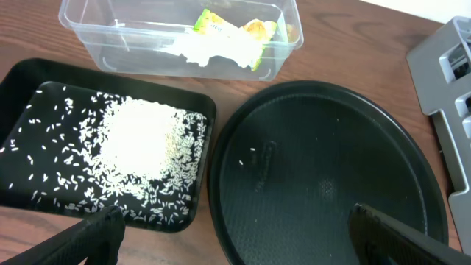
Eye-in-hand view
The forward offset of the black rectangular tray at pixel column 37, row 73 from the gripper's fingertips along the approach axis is 10.6 inches.
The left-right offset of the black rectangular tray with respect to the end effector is 11.2 inches left.
